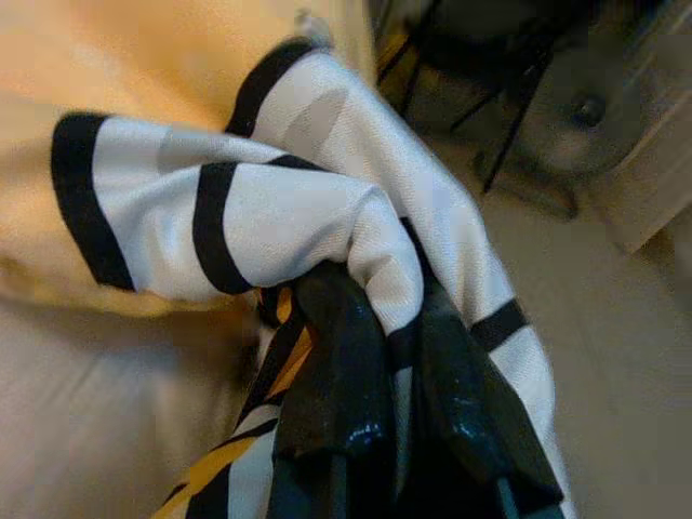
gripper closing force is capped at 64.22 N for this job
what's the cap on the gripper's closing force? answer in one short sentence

the closing force is capped at 64.22 N.

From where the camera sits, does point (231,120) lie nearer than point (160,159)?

No.

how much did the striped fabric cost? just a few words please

can't tell from a photo

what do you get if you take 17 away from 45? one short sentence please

45 minus 17 is 28.

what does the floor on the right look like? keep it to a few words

plain, dull beige-grey floor

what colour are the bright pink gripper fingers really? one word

black

